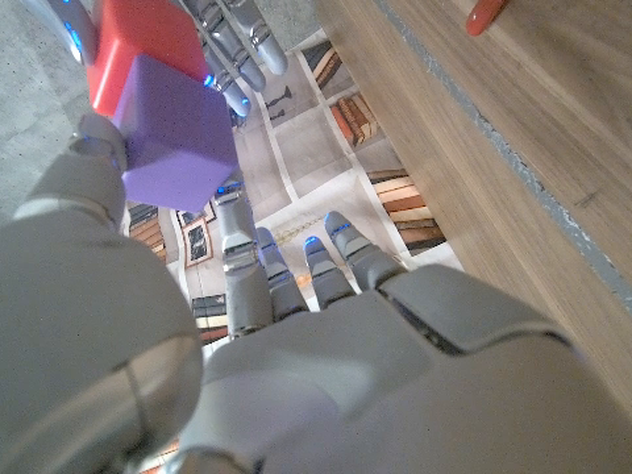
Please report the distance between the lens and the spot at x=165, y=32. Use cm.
Around 13 cm.
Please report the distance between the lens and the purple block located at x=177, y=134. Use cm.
Around 11 cm.
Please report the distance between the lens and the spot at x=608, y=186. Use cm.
Around 21 cm.
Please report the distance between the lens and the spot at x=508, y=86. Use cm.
Around 26 cm.
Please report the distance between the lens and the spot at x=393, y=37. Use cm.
Around 42 cm.
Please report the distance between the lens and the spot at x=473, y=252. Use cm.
Around 45 cm.
